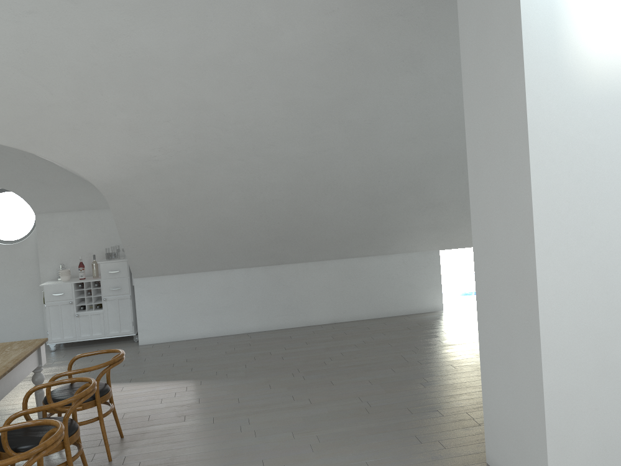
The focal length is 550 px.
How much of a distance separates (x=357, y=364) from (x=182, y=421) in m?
2.01

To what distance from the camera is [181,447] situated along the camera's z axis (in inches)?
167

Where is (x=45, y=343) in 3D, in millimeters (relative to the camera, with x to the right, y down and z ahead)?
(-3817, 1593, 8011)

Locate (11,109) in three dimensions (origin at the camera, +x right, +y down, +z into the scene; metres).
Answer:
(-2.60, -1.07, 4.77)

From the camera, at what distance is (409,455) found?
151 inches

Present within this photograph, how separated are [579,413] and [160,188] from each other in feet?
14.9

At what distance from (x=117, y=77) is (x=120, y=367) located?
3479 mm

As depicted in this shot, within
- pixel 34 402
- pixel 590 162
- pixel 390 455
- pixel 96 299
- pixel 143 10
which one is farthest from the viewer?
pixel 96 299

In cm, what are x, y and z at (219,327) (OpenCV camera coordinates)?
(-126, 131, 768)

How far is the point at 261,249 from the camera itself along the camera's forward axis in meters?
7.37

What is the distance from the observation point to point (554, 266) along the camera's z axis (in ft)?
9.50

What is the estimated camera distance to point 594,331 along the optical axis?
2953mm

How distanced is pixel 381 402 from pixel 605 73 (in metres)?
3.15

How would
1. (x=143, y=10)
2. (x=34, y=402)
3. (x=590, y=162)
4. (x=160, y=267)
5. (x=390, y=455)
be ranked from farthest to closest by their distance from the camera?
1. (x=160, y=267)
2. (x=34, y=402)
3. (x=143, y=10)
4. (x=390, y=455)
5. (x=590, y=162)

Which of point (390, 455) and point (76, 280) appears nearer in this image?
point (390, 455)

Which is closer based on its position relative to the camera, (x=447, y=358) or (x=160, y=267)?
(x=447, y=358)

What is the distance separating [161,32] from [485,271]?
10.1 feet

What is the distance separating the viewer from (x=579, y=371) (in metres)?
2.95

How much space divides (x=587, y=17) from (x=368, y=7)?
2028 mm

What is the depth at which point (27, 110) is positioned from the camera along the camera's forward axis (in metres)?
4.80

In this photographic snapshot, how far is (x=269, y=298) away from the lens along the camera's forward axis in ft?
25.5

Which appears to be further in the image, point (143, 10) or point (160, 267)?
point (160, 267)

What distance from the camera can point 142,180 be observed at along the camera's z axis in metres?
5.82
